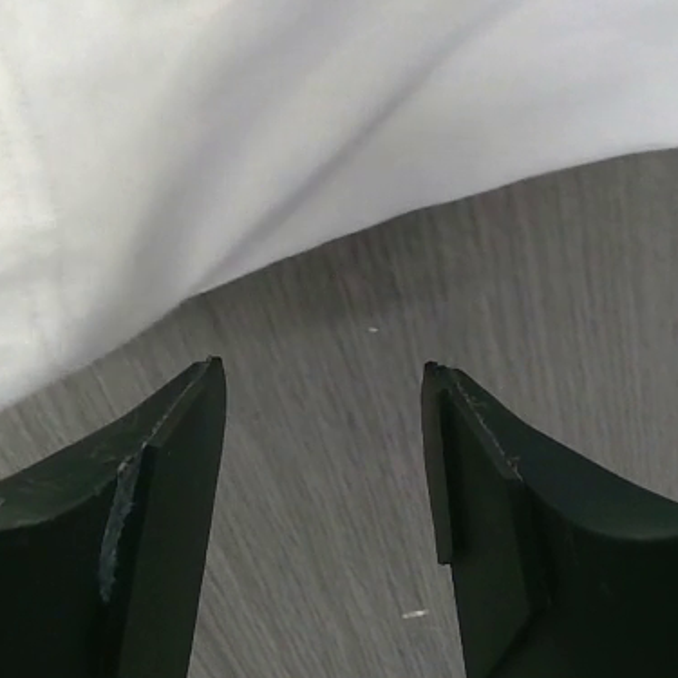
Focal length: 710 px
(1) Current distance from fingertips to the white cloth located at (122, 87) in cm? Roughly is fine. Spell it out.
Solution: Seven centimetres
